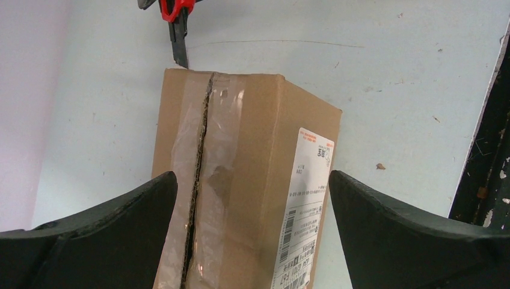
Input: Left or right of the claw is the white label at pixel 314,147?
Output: right
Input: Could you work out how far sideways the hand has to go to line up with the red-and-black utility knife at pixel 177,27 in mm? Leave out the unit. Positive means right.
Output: -52
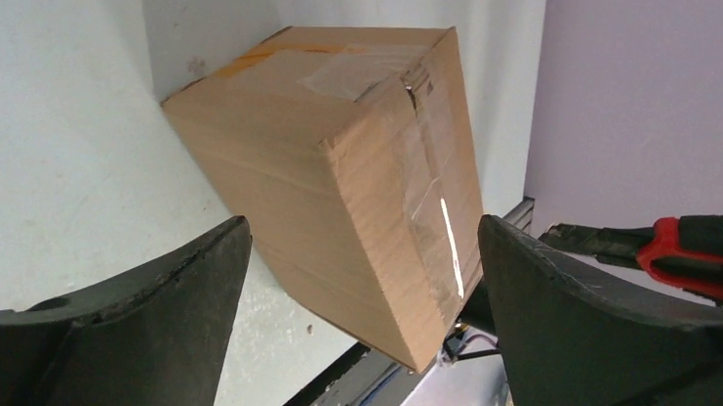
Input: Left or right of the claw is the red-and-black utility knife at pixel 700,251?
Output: right
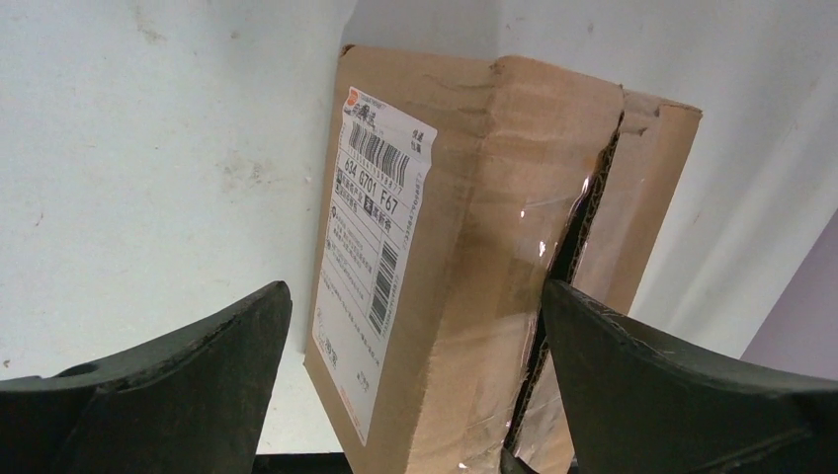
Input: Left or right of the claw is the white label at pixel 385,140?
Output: left
